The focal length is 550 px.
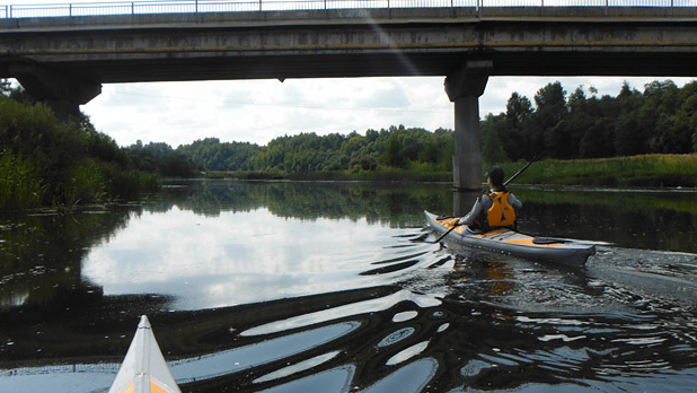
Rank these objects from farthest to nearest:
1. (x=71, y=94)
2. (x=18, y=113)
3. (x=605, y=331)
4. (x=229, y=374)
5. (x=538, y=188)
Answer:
(x=538, y=188) → (x=71, y=94) → (x=18, y=113) → (x=605, y=331) → (x=229, y=374)

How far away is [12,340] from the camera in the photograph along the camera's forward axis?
4.24 m

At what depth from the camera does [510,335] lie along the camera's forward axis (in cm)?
423

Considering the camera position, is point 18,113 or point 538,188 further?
point 538,188

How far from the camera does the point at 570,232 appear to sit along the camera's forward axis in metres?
10.8

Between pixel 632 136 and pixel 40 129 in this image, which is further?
pixel 632 136

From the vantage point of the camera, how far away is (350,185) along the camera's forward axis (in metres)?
42.0

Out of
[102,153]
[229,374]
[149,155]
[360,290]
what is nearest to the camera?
[229,374]

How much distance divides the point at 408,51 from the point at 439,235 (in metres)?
15.7

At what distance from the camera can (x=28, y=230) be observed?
34.8 feet

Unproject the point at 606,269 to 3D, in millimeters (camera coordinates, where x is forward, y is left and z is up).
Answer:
(6948, -3246, -914)

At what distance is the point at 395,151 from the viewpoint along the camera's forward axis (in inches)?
2616

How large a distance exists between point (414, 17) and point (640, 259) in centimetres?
1873

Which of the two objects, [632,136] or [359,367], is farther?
[632,136]

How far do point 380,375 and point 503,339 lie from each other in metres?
1.20

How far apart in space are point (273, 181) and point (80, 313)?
5436 cm

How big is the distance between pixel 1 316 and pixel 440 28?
22243 millimetres

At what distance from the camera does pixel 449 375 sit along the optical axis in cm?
344

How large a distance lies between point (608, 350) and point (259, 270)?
14.3ft

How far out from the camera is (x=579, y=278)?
6.51 metres

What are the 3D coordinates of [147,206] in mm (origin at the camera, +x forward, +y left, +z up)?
(18952, 6837, -318)

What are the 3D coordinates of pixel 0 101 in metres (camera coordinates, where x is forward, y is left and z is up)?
(14.96, 9.35, 2.57)

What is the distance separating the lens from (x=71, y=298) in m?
5.50
